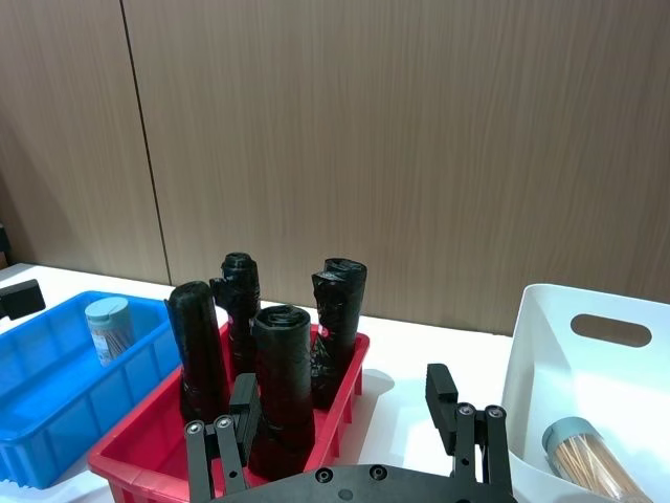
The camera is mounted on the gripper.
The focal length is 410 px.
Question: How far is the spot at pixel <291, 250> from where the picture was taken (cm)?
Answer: 66.5 cm

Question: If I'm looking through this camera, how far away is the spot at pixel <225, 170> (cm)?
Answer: 64.9 cm

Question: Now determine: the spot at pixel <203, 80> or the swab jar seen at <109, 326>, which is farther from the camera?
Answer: the spot at pixel <203, 80>

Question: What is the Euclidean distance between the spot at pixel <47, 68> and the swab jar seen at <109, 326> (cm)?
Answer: 47.9 cm

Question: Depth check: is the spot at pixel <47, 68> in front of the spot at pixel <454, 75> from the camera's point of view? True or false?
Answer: false

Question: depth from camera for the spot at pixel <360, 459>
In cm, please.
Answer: 40.3 cm

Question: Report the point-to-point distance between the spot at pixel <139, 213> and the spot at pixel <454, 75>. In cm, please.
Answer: 56.4 cm

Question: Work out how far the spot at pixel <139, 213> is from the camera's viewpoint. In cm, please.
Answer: 73.2 cm

